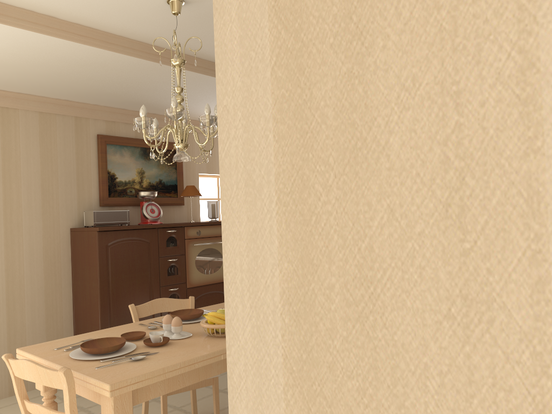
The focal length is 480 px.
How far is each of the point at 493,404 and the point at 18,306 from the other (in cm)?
443

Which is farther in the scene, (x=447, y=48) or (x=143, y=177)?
(x=143, y=177)

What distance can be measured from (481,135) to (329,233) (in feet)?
0.32

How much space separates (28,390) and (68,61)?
2.71 meters

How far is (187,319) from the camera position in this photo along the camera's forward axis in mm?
2839

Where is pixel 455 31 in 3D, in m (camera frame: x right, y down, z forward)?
(0.08, -0.08, 0.22)

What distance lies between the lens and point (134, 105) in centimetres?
461

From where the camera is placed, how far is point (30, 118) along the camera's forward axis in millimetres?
4101

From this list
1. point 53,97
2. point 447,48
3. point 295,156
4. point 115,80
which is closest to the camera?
point 447,48

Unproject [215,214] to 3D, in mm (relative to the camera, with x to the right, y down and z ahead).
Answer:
(-642, 77, 5057)

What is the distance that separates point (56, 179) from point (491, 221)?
453 cm

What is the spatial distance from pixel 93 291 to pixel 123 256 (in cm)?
38

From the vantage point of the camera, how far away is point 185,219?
17.4ft

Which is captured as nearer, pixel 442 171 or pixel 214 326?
pixel 442 171

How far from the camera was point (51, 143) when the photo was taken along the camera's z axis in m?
4.23

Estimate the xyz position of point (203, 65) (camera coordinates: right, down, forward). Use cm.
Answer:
(-56, -109, 367)

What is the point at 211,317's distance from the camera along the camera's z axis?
2424 millimetres

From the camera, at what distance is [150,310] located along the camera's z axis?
128 inches

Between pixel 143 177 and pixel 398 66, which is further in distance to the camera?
pixel 143 177

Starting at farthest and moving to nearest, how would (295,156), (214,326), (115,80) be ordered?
(115,80) → (214,326) → (295,156)

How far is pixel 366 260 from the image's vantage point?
0.84 feet

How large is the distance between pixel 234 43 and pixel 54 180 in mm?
4367

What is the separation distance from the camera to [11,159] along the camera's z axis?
13.0 ft
